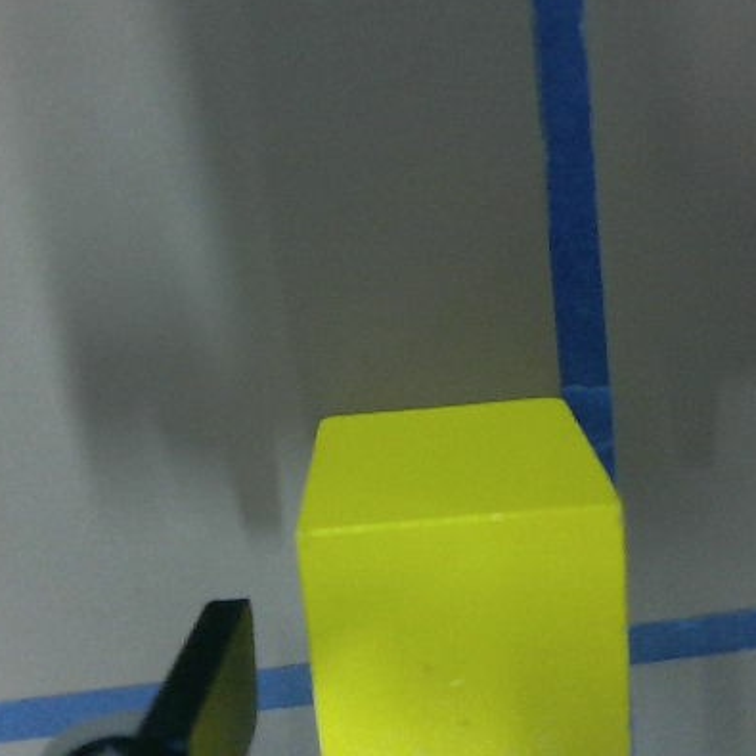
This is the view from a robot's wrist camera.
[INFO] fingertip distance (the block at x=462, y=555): 3.3 centimeters.
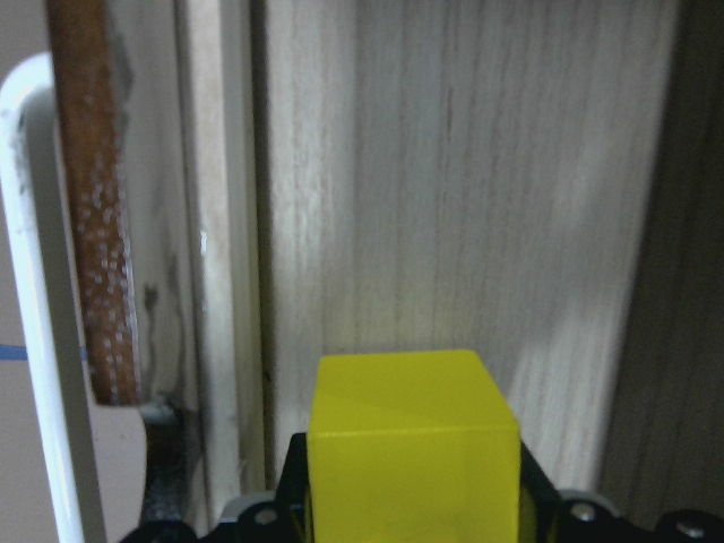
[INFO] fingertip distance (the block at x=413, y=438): 4.4 centimeters.
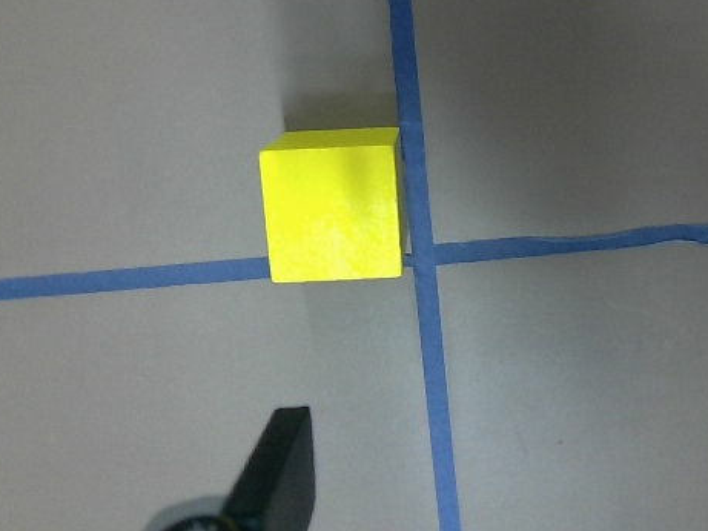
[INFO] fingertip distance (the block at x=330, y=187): 12.9 centimeters.
